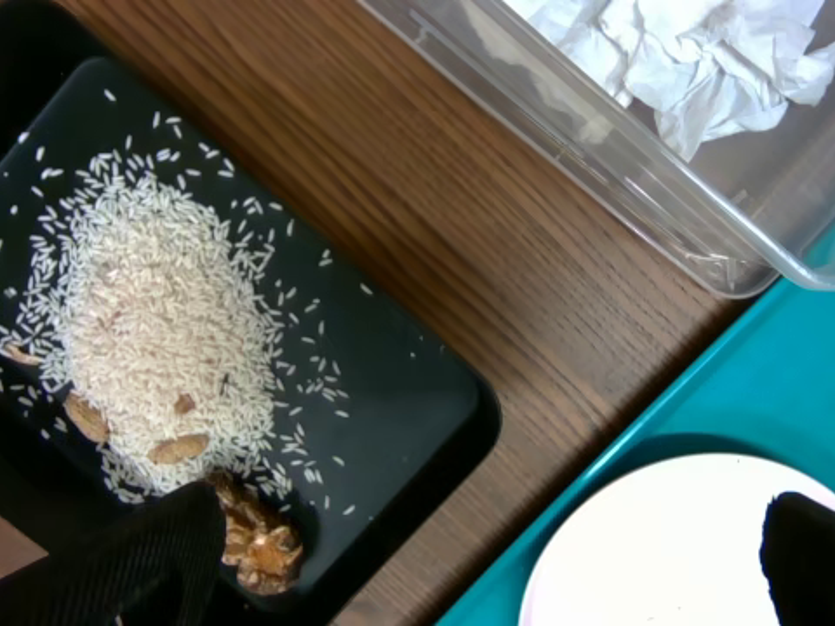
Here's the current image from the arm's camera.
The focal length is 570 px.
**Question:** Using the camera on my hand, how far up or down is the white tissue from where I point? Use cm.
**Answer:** up: 6.6 cm

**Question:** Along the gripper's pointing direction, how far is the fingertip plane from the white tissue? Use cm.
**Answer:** 17.9 cm

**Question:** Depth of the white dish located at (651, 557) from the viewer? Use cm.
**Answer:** 29.2 cm

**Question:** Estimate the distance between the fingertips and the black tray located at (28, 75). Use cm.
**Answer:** 29.6 cm

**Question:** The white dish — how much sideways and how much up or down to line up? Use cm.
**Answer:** right: 8.1 cm / down: 16.9 cm

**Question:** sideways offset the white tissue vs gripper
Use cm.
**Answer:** right: 8.6 cm

